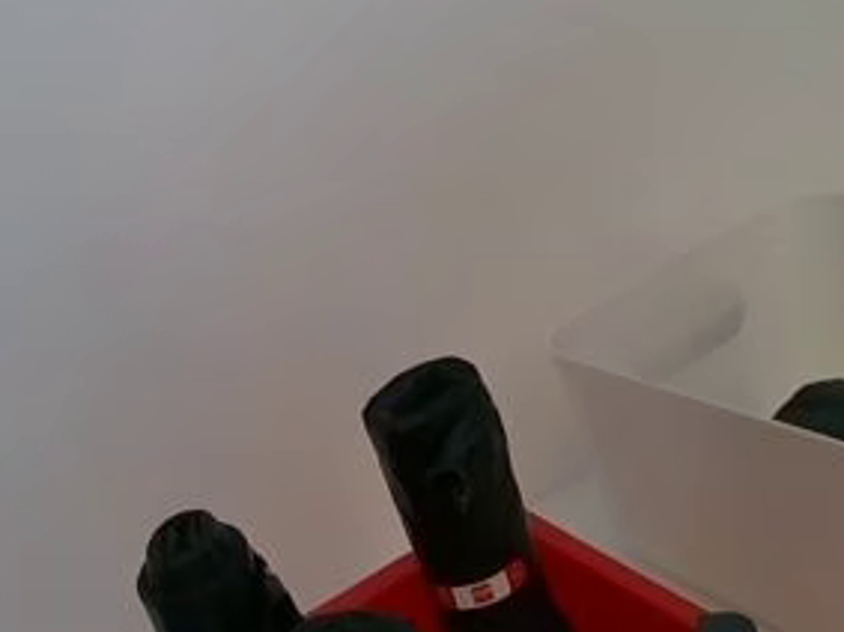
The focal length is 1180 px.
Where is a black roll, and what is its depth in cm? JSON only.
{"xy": [433, 421], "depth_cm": 39.4}
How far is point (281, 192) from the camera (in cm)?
53.2
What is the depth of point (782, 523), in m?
0.439
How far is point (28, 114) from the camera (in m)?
0.474
